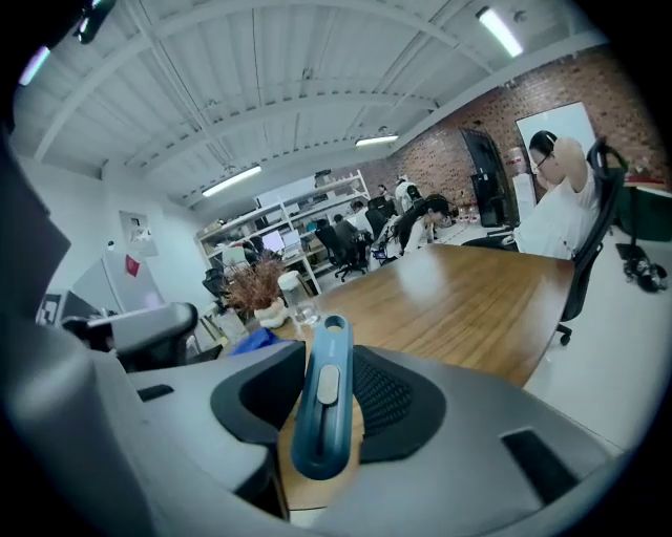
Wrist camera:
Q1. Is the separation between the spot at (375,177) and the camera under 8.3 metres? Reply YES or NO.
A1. YES

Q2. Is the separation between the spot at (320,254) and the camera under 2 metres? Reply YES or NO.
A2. NO

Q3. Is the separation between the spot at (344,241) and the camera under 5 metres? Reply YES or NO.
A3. YES

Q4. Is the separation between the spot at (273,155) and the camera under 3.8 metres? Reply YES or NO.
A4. YES

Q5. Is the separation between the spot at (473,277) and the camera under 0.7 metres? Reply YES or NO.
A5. YES

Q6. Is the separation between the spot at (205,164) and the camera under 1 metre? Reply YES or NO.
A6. NO

